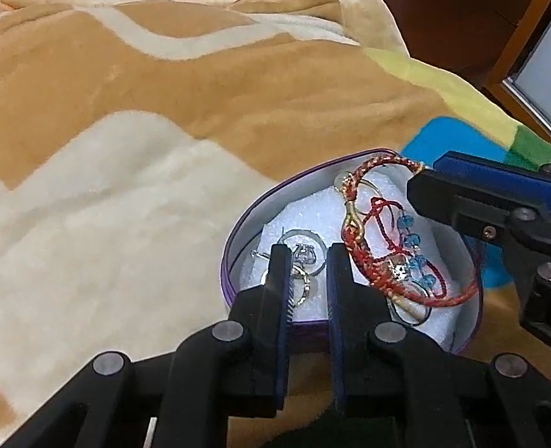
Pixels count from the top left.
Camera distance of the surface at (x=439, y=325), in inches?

5.5 inches

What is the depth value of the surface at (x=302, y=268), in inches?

6.0 inches

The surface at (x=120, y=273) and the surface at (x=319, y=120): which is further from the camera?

the surface at (x=319, y=120)

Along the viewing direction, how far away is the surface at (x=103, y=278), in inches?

6.4 inches

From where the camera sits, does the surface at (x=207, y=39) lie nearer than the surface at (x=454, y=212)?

no

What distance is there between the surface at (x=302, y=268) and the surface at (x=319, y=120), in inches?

3.8 inches

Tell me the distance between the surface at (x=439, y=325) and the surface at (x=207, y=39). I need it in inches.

8.6 inches

